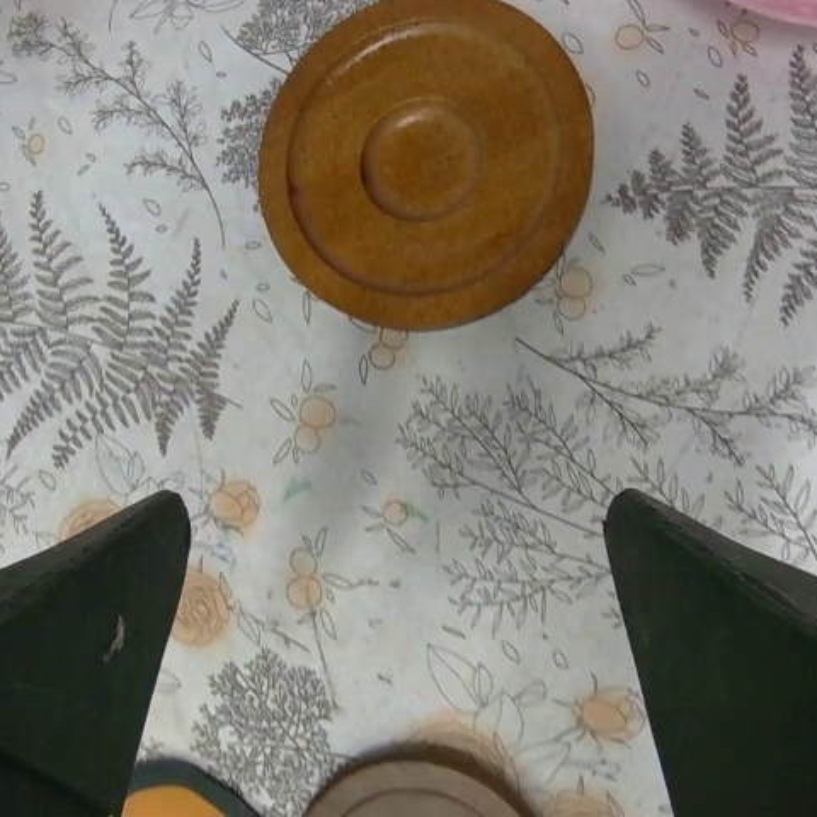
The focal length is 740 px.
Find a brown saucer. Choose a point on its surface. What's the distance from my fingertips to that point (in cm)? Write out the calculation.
Where the fingertips would meet: at (396, 507), depth: about 14.9 cm
Brown saucer: at (426, 160), depth: about 23.8 cm
Ahead = object depth - fingertip depth = 23.8 - 14.9 = 8.9 cm
Right of the fingertips: about 0.9 cm
Down from the fingertips: about -10.1 cm
Straight-line distance = sqrt(ahead^2 + right^2 + down^2) = sqrt(8.9^2 + 0.9^2 + (-10.1)^2) = 13.5 cm
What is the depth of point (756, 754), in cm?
8.8
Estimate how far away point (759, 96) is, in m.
0.22
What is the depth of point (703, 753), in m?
0.10
